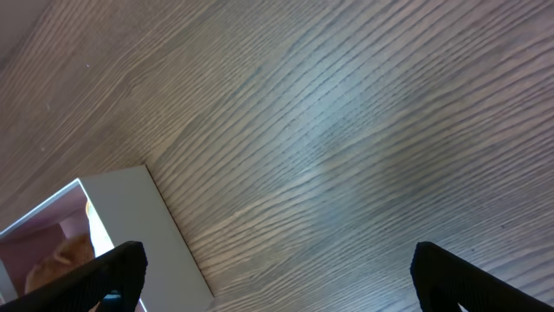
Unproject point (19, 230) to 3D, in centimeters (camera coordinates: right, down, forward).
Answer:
(-31.1, 9.2, 33.9)

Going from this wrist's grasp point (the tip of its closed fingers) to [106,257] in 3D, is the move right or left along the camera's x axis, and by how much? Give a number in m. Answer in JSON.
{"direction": "left", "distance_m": 0.047}

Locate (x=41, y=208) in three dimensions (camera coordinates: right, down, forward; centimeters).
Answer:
(-25.5, 5.8, 30.3)

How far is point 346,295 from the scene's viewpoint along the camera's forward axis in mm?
300

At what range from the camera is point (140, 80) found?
1.140 feet

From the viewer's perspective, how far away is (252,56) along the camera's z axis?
0.994 feet

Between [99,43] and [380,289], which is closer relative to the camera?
[380,289]

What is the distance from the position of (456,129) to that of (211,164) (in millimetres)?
254

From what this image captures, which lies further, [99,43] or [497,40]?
[99,43]

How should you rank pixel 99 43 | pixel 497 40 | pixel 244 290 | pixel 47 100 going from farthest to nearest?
pixel 47 100 > pixel 99 43 > pixel 244 290 > pixel 497 40

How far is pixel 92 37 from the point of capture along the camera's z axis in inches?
14.30

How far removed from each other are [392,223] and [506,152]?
0.117 metres

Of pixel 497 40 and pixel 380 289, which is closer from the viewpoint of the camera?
pixel 497 40

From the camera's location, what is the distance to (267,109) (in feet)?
0.997

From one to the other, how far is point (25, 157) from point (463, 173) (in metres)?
0.577

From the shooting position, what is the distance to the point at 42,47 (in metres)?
0.390

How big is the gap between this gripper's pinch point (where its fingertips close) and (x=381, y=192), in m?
0.212

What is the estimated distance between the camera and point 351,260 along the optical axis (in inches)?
11.59

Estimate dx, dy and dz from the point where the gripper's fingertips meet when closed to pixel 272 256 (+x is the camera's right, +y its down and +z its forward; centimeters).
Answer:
(-0.2, 8.2, 22.6)

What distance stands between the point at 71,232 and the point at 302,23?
0.427 m

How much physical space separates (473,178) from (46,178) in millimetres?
546

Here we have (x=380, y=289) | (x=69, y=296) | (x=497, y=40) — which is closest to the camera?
(x=69, y=296)

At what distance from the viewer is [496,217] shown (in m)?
0.251

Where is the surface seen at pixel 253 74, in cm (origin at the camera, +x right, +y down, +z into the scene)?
(-2.3, -8.7, 30.4)

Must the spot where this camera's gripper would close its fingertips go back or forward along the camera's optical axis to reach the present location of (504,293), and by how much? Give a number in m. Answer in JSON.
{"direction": "back", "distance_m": 0.036}

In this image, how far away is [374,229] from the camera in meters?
0.284

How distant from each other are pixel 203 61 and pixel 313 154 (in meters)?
0.164
